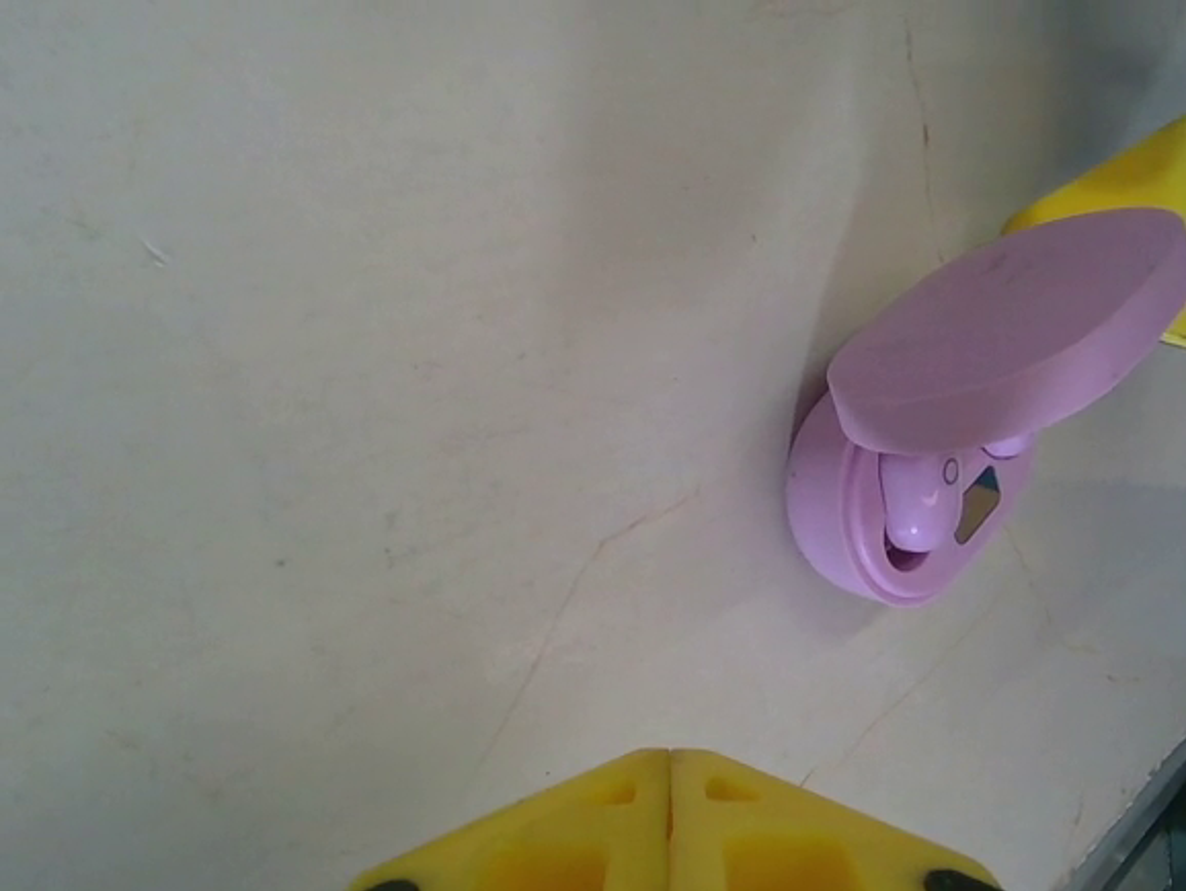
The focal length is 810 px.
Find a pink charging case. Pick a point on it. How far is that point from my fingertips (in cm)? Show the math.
Where the fingertips would meet: pixel (671, 792), depth: about 9.4 cm
Pink charging case: pixel (1018, 333), depth: about 10.3 cm
Forward = object depth - fingertip depth = 10.3 - 9.4 = 0.9 cm
Right of the fingertips: about 4.5 cm
Down from the fingertips: about -5.5 cm
Straight-line distance = sqrt(forward^2 + right^2 + down^2) = sqrt(0.9^2 + 4.5^2 + (-5.5)^2) = 7.2 cm
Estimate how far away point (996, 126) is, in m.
0.167
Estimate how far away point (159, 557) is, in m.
0.083
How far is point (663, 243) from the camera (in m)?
0.118
